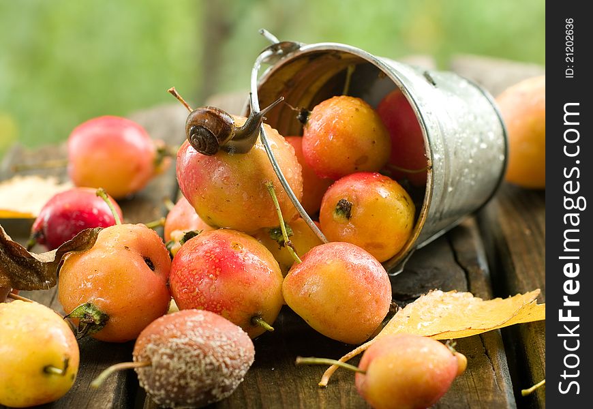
[request] The metal bucket, length end to end? Answer in a sentence.
[reply] The span of the metal bucket along its longest direction is 9.3cm.
[request] Longest visible extent of the dry brown leaf at [454, 317]? Answer in a sentence.
[reply] Taking its longest dimension, the dry brown leaf at [454, 317] measures about 7.0cm.
[request] Edge to edge, how wide is the red crab apple at [116, 283]? Answer in a sentence.
[reply] The red crab apple at [116, 283] has a width of 3.7cm.
